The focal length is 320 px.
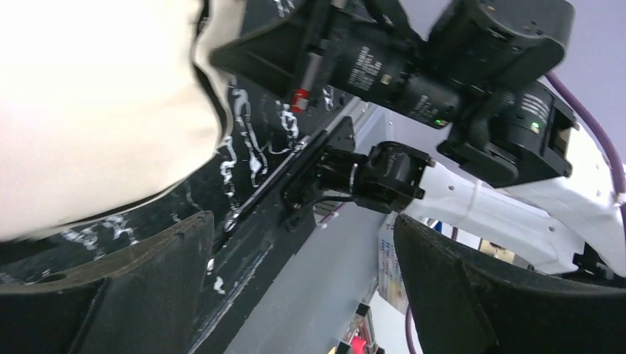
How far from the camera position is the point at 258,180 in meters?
0.375

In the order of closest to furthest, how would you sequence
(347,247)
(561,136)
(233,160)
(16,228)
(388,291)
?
(16,228) < (561,136) < (233,160) < (347,247) < (388,291)

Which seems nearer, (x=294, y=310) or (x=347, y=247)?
(x=294, y=310)

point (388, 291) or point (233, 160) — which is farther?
point (388, 291)

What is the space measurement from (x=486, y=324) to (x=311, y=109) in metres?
0.393

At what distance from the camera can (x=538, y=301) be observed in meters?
0.055

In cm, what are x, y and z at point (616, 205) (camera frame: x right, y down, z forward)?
(26.0, 2.1, 26.6)

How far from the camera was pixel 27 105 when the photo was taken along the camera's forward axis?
17.3 cm

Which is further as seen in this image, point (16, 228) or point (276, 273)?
point (276, 273)

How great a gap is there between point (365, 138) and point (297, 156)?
228mm

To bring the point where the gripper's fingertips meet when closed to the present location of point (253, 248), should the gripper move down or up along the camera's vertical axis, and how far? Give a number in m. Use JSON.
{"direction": "down", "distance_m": 0.067}

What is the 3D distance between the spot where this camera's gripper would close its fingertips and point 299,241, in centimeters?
34.2

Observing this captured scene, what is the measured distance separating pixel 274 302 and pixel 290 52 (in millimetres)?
348

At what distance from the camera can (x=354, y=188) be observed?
0.426 m

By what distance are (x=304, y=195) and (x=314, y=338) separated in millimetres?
325

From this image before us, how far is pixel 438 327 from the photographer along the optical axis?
0.317 ft

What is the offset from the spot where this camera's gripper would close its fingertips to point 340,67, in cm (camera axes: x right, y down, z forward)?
(2.7, -10.1, 8.7)

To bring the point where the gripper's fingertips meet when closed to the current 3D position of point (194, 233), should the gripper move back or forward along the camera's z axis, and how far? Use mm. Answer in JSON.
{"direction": "back", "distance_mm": 29}

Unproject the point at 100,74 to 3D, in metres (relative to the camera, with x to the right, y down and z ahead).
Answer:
(-0.129, -0.066, 0.197)

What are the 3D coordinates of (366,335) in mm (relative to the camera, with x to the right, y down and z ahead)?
(160, 419, 854)

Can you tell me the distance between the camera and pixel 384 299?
2.974 ft

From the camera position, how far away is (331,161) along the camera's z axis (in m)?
0.454

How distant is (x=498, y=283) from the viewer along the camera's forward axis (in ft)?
0.224

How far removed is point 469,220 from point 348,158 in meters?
0.172

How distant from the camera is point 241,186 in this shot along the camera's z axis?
1.152 ft

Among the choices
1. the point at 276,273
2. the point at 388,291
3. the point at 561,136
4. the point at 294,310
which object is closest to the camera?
the point at 561,136

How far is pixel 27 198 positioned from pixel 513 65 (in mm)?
302
